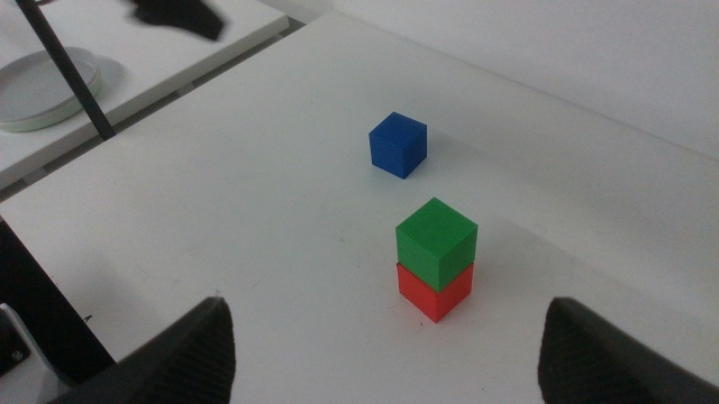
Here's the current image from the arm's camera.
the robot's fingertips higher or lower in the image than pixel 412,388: higher
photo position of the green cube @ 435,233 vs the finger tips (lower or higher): higher
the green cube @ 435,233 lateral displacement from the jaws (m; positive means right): +0.056
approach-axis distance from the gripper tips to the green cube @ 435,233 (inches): 11.5
